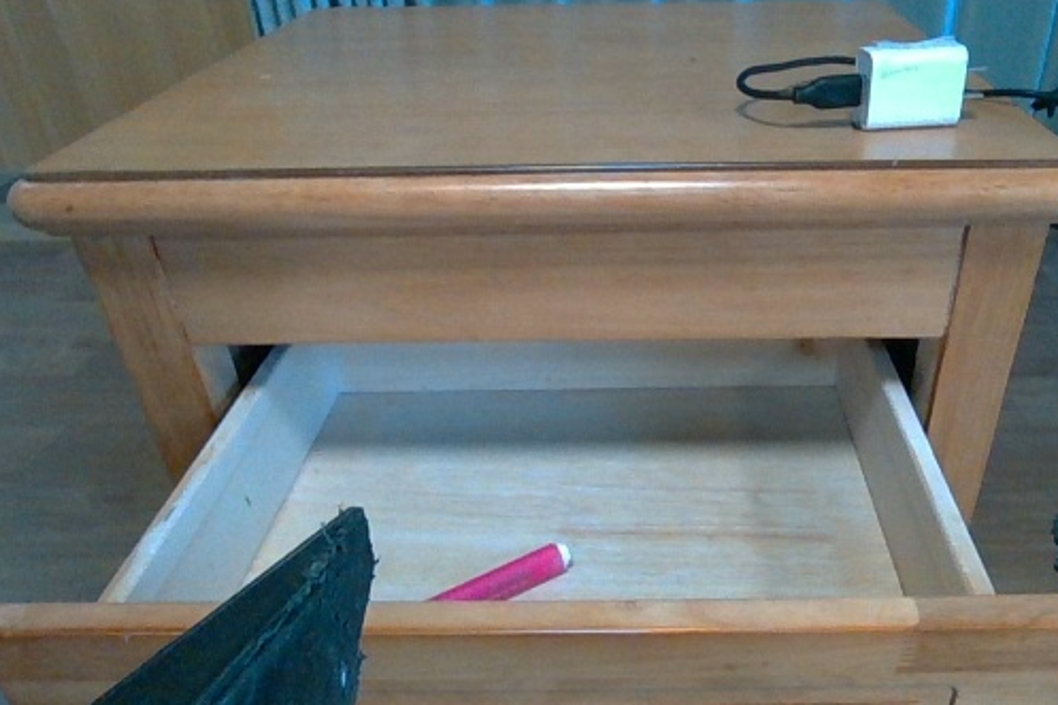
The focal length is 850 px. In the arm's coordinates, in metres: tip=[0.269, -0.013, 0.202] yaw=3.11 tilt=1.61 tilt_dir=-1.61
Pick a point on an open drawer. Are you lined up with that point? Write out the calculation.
Open drawer: pixel (658, 620)
Going straight down, the gripper lands: below the picture
Error right in the picture ~ -0.006 m
Error up in the picture ~ 0.124 m
Picture right, in the arm's axes = (cos(yaw), sin(yaw)) = (cos(3.11), sin(3.11)) = (-1.000, 0.032)
Picture up, in the arm's axes = (-sin(yaw), cos(yaw)) = (-0.032, -1.000)
Move = error right * picture right + error up * picture up = -0.006 * (-1.000, 0.032) + 0.124 * (-0.032, -1.000) = (0.002, -0.124) m
New position = tip + move = (0.269, -0.013) + (0.002, -0.124) = (0.271, -0.137) m
Length of the move = sqrt(0.002**2 + (-0.124)**2) = 0.124 m
Lined up (within 0.02 m)? 0.124 >= 0.02, so no
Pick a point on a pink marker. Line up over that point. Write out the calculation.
Pink marker: pixel (503, 571)
Going straight down, the gripper lands: below the picture
Error right in the picture ~ -0.083 m
Error up in the picture ~ 0.240 m
Picture right, in the arm's axes = (cos(yaw), sin(yaw)) = (cos(3.11), sin(3.11)) = (-1.000, 0.032)
Picture up, in the arm's axes = (-sin(yaw), cos(yaw)) = (-0.032, -1.000)
Move = error right * picture right + error up * picture up = -0.083 * (-1.000, 0.032) + 0.240 * (-0.032, -1.000) = (0.075, -0.243) m
New position = tip + move = (0.269, -0.013) + (0.075, -0.243) = (0.344, -0.256) m
Length of the move = sqrt(0.075**2 + (-0.243)**2) = 0.254 m
Lined up before moving (within 0.02 m)? 0.254 >= 0.02, so no
